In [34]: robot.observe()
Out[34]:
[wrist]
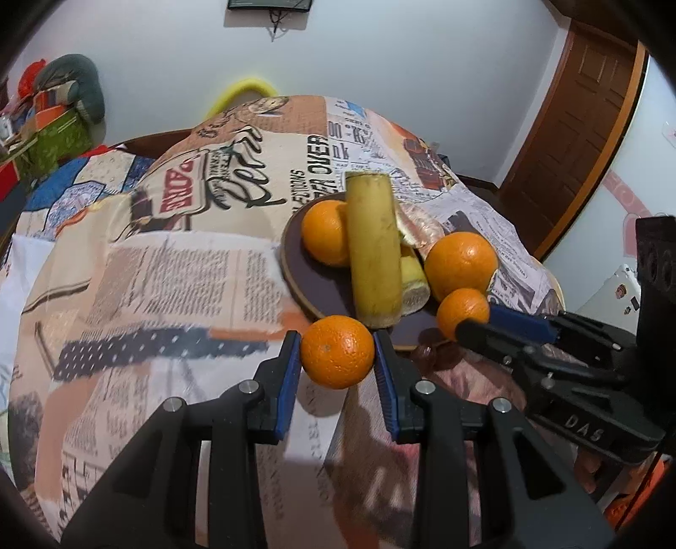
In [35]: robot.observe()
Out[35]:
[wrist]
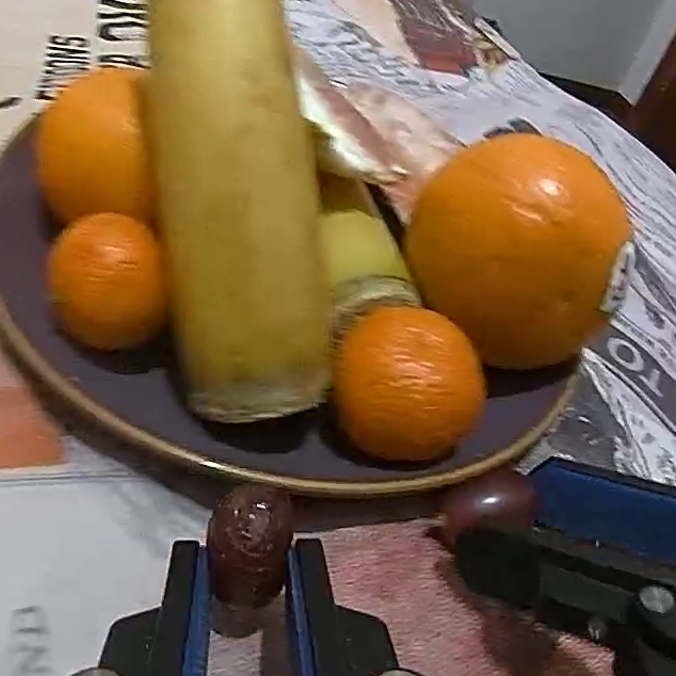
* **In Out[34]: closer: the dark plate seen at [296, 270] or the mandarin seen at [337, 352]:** the mandarin
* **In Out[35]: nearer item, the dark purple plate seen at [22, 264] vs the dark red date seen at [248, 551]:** the dark red date
